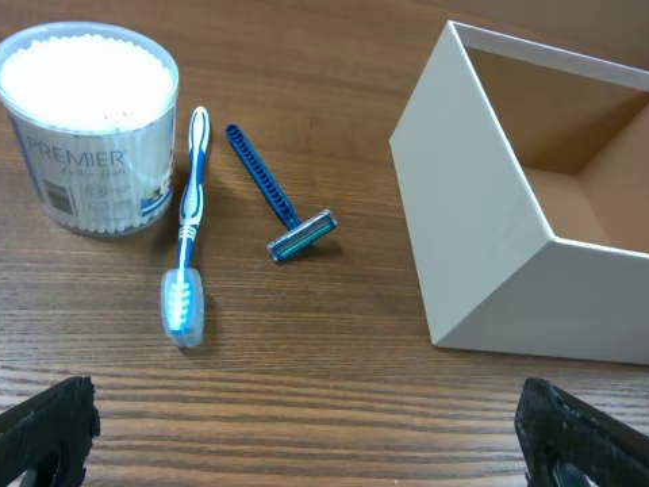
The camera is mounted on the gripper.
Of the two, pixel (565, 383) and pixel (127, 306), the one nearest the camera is pixel (127, 306).
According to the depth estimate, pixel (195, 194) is 10.3 inches from the camera.
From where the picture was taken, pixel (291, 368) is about 8.9 inches away.
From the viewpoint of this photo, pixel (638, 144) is 13.6 inches away.
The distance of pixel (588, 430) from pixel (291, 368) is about 6.6 inches.
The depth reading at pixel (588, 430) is 2.9 inches.
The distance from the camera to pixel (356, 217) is 12.0 inches.
